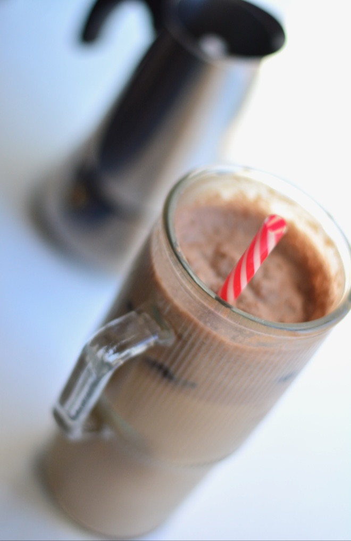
What is the longest measurement of the chocolate drink (centimeters)? Format: JSON
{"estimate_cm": 16.5}
How wide do my fingers need to spread to hold the glass mug handle @ x=104, y=366 (centimeters)? Format: JSON
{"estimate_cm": 1.6}
how wide would u say the chocolate drink is
Give it in centimeters. Format: JSON
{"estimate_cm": 8.0}
Quick check: how far is the red and white striped straw @ x=252, y=257 from the glass mug handle @ x=104, y=366 (centimeters)? Format: JSON
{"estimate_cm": 7.5}
Looking at the red and white striped straw @ x=252, y=257, how wide is it (centimeters)? Format: JSON
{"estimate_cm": 0.8}
